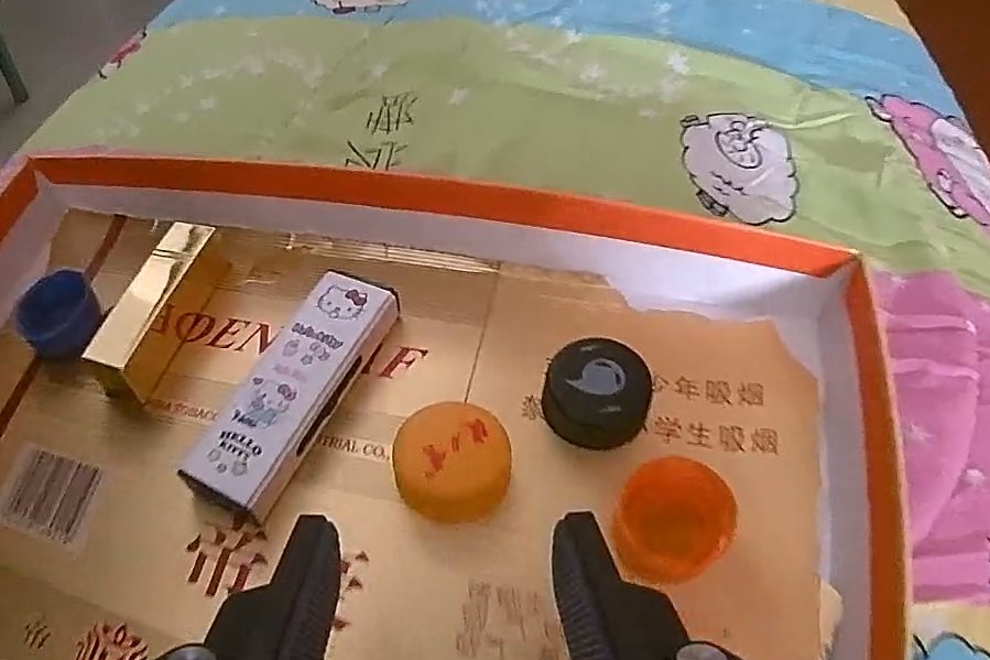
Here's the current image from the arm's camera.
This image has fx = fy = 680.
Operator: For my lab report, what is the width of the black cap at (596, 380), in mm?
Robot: Approximately 28 mm.
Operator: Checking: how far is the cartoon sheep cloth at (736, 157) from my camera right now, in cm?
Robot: 24.9 cm from the camera.
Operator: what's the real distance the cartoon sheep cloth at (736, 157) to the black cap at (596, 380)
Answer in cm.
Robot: My estimate is 13.8 cm.
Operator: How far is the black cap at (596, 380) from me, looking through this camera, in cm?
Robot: 17.5 cm from the camera.
